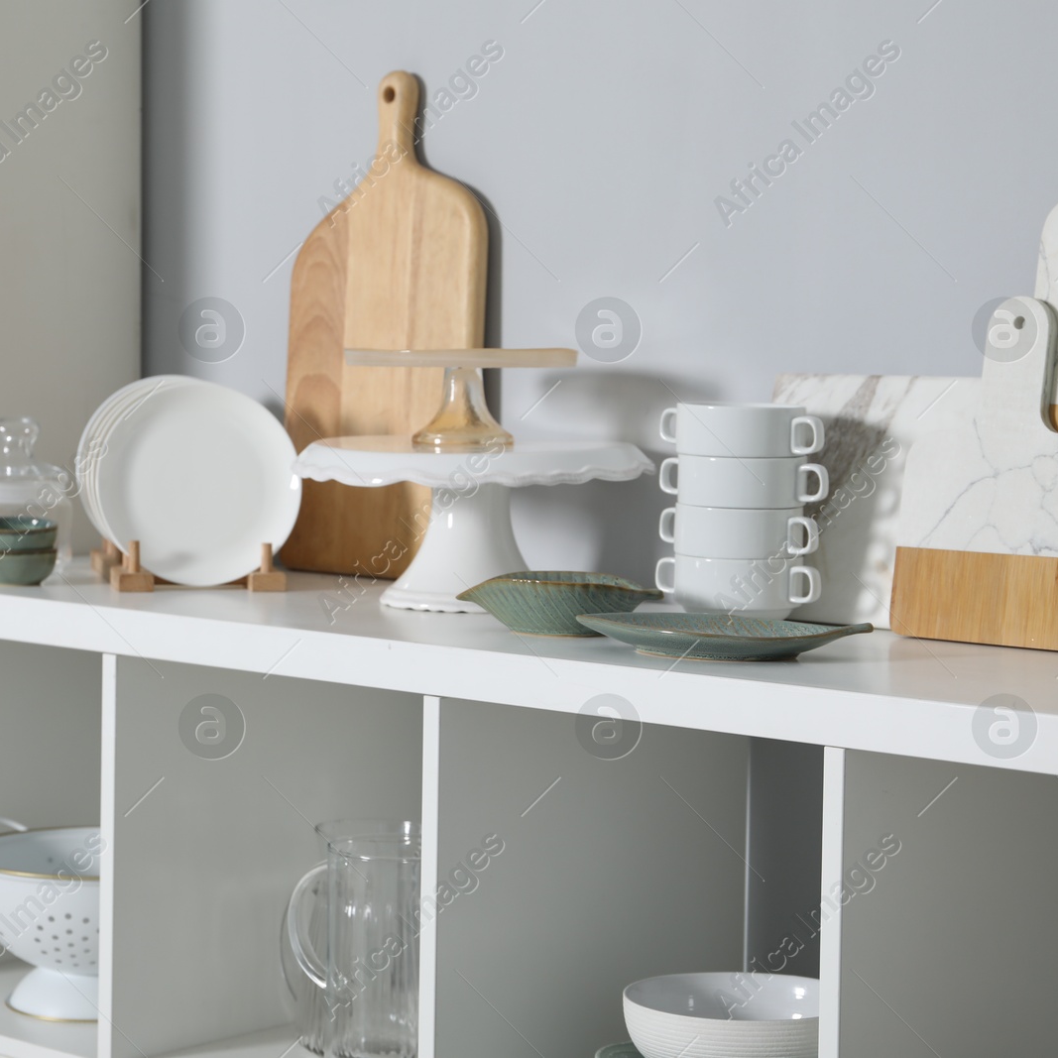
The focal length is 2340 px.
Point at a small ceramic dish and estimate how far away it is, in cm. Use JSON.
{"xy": [717, 634], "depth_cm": 173.7}
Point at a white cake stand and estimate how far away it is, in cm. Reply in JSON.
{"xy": [463, 503], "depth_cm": 205.3}
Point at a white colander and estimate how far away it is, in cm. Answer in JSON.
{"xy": [42, 911], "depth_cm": 211.9}
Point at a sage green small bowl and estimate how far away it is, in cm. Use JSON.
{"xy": [555, 600], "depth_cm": 184.8}
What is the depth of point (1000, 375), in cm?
188.2
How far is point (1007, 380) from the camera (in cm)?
188.0
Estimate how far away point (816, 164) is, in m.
2.042
